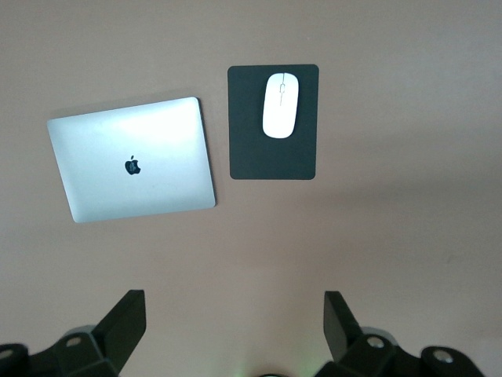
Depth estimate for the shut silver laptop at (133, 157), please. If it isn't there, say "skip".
58.8 cm.
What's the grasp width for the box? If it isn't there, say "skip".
skip
